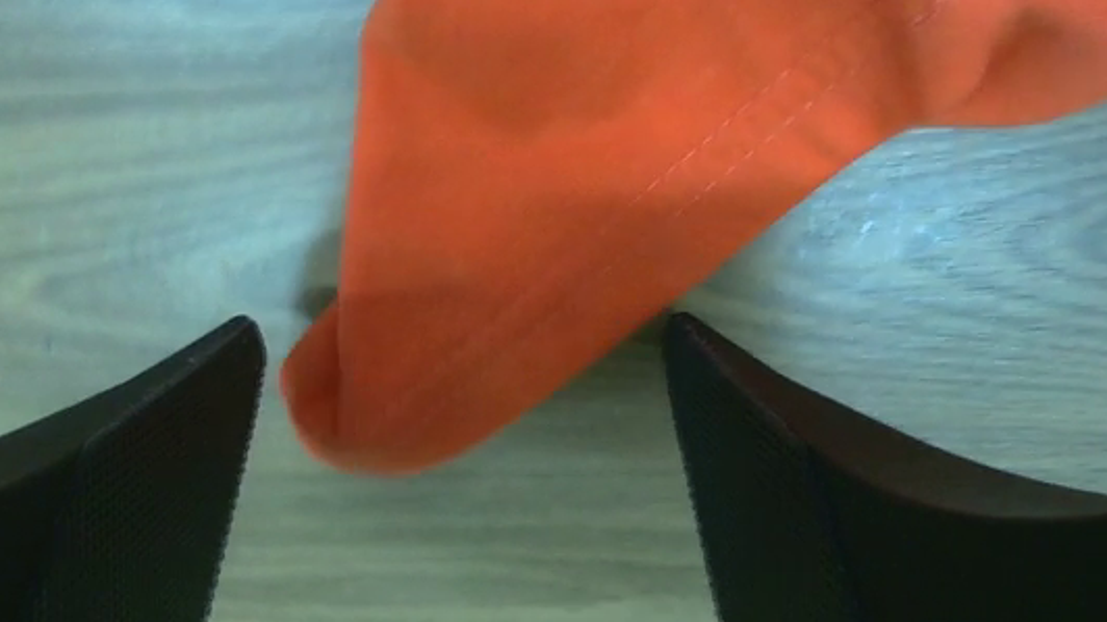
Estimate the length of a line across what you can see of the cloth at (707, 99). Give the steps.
Physical span ≈ 11.5 cm
Edges: (361, 99), (1101, 99)
Span in the image = 1101 - 361 = 740 px
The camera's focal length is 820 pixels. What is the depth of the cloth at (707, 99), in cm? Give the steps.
Depth = focal length * physical span / span in the image = 820 * 11.5 / 740 = 12.7 cm
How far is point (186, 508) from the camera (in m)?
0.113
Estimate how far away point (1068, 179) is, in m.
0.133
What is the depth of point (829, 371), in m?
0.149
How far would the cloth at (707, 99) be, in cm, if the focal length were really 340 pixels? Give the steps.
Depth = focal length * physical span / span in the image = 340 * 11.5 / 740 = 5.3 cm
